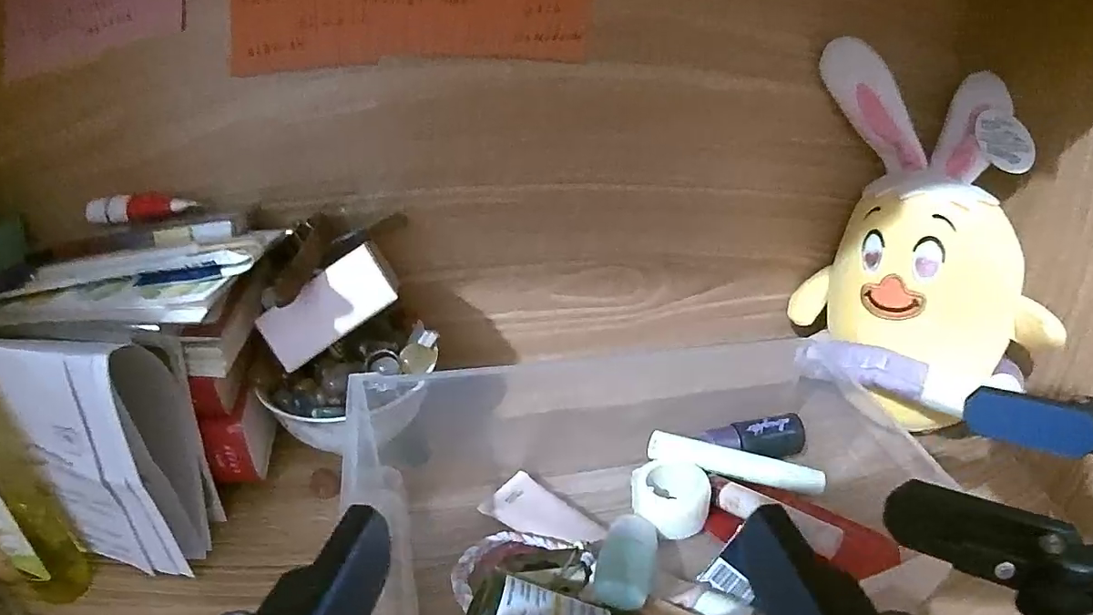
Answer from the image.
Any idea how wide the white tape roll at column 670, row 491 is (centimeters)? Number only.
3.9
Need depth of the white tape roll at column 670, row 491 from the camera. Answer in centimeters. Number only.
28.2
